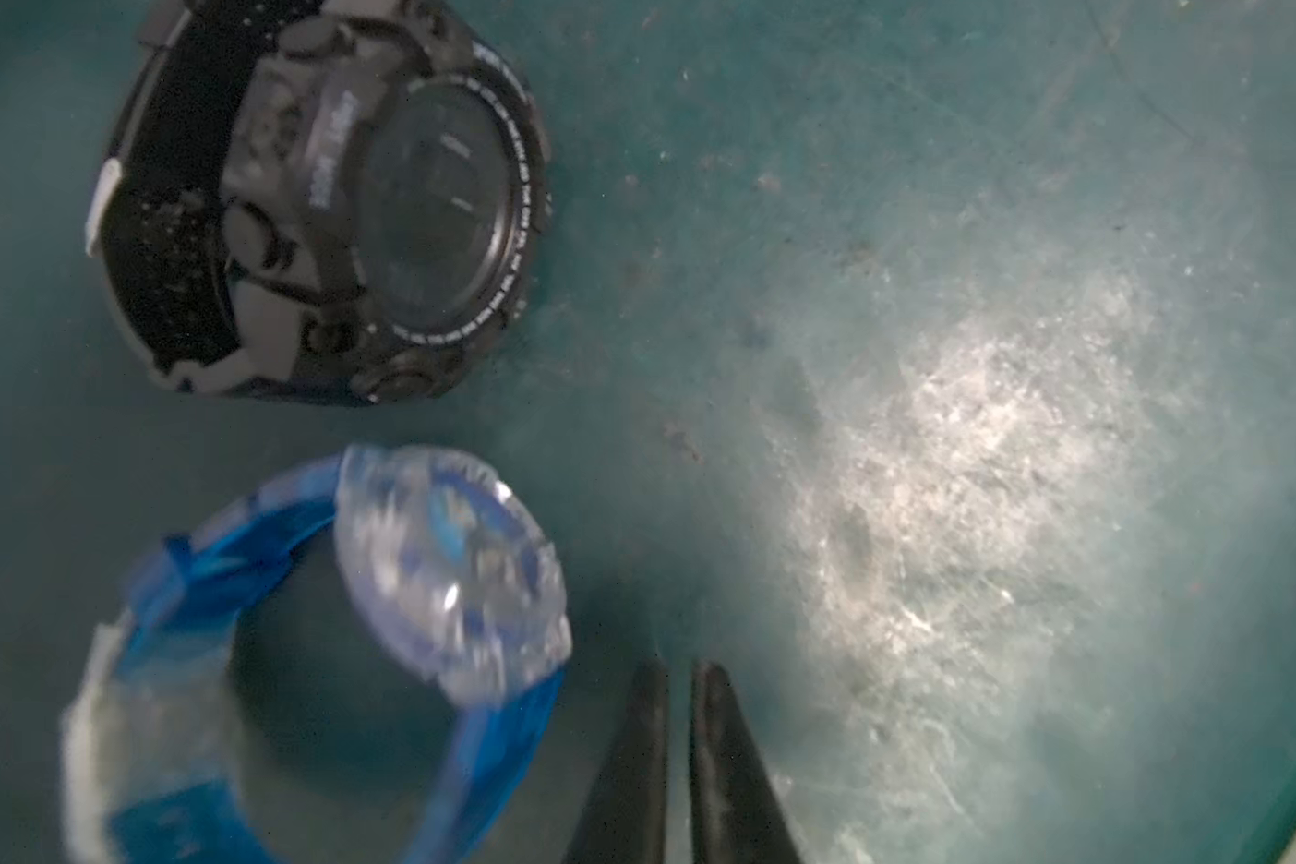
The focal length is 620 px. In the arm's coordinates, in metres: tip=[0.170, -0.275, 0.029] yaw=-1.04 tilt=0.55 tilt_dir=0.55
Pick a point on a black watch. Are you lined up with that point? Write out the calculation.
Black watch: at (342, 170)
Spot straight below the gripper: (681, 655)
Error right in the picture ~ -0.040 m
Error up in the picture ~ 0.069 m
Picture right, in the arm's axes = (cos(yaw), sin(yaw)) = (cos(-1.04), sin(-1.04)) = (0.506, -0.862)
Picture up, in the arm's axes = (-sin(yaw), cos(yaw)) = (0.862, 0.506)
Move = error right * picture right + error up * picture up = -0.040 * (0.506, -0.862) + 0.069 * (0.862, 0.506) = (0.039, 0.069) m
Goal = tip + move = (0.170, -0.275) + (0.039, 0.069) = (0.209, -0.206) m
Length of the move = sqrt(0.039**2 + 0.069**2) = 0.079 m
Lined up (within 0.02 m)? 0.079 >= 0.02, so no
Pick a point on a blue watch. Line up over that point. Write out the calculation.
Blue watch: at (323, 678)
Spot straight below the gripper: (681, 655)
Error right in the picture ~ -0.065 m
Error up in the picture ~ -0.005 m
Picture right, in the arm's axes = (cos(yaw), sin(yaw)) = (cos(-1.04), sin(-1.04)) = (0.506, -0.862)
Picture up, in the arm's axes = (-sin(yaw), cos(yaw)) = (0.862, 0.506)
Move = error right * picture right + error up * picture up = -0.065 * (0.506, -0.862) + (-0.005) * (0.862, 0.506) = (-0.037, 0.054) m
Goal = tip + move = (0.170, -0.275) + (-0.037, 0.054) = (0.133, -0.221) m
Length of the move = sqrt((-0.037)**2 + 0.054**2) = 0.065 m
Already lined up (within 0.02 m)? 0.065 >= 0.02, so no
